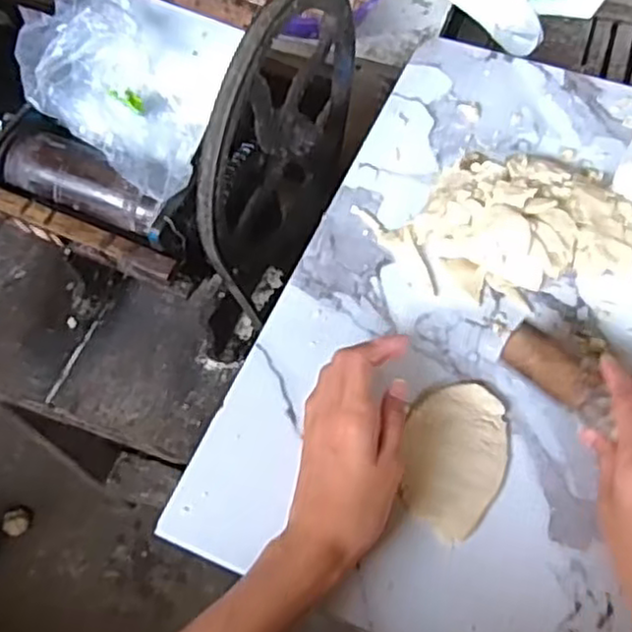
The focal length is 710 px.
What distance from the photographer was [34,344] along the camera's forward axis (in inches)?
30.60

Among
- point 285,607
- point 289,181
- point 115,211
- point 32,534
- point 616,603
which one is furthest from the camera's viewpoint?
point 32,534

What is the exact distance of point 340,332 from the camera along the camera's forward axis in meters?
0.516

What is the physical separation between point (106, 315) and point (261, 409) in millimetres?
354

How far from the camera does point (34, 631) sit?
1.283m

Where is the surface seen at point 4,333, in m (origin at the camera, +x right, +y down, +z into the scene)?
(-0.333, 0.017, 0.788)

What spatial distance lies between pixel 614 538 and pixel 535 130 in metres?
0.346

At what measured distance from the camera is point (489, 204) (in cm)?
49.8

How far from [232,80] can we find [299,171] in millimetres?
229

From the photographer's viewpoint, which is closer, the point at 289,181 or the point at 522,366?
the point at 522,366

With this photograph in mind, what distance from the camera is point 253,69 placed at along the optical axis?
1.592 feet

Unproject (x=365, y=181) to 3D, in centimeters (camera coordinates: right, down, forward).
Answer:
(4.1, -11.2, 57.6)

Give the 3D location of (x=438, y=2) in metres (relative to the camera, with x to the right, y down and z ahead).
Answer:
(0.177, -0.453, 0.972)

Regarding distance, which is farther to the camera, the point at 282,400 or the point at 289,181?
the point at 289,181

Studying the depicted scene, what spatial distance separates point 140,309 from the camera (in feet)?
2.545

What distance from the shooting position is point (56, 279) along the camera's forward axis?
31.66 inches

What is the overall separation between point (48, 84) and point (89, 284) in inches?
10.30

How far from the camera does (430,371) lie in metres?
0.494

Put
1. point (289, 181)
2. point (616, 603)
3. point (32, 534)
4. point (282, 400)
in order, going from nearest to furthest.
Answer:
point (616, 603) < point (282, 400) < point (289, 181) < point (32, 534)

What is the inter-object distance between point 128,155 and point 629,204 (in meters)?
0.400

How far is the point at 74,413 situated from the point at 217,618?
0.423m

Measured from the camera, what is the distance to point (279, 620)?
0.380m

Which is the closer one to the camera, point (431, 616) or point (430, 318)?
point (431, 616)
